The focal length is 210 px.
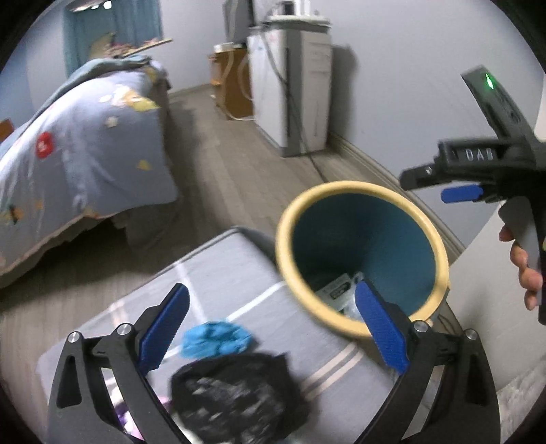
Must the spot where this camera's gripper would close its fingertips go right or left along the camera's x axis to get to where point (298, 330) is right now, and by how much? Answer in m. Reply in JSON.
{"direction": "right", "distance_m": 0.029}

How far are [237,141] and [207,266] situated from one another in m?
0.907

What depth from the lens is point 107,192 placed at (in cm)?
38.3

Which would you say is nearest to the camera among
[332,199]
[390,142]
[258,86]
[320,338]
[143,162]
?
[320,338]

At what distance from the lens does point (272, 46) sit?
1.884 ft

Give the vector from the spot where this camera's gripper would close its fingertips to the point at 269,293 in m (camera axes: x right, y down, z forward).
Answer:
(-0.005, 0.049, 0.120)

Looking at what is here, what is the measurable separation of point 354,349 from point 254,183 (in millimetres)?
678

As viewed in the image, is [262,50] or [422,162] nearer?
[422,162]

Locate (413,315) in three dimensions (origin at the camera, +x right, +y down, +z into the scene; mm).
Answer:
(161, 104, 186)

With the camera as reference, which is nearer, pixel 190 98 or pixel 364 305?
pixel 364 305

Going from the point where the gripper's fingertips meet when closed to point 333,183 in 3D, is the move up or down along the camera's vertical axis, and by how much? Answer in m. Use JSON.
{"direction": "up", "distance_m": 0.106}

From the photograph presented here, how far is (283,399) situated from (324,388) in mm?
66

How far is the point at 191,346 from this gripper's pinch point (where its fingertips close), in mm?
128

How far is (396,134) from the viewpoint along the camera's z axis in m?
0.591

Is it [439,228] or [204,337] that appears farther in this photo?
[439,228]

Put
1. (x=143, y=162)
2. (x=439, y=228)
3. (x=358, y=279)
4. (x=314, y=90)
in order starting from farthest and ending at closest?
(x=314, y=90) > (x=439, y=228) > (x=358, y=279) > (x=143, y=162)

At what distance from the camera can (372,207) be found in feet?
1.154

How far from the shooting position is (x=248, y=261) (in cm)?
28.4

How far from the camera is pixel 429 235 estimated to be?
26.8cm

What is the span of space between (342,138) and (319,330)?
34.80 inches

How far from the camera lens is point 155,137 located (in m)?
0.394

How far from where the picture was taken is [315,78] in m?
0.667

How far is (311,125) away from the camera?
827 millimetres

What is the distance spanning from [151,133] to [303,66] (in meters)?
0.598

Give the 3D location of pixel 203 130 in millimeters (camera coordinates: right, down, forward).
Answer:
(-440, -599, 1185)

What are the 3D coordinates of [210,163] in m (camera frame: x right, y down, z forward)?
(-0.287, -0.286, 0.903)

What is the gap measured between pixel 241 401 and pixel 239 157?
919 millimetres
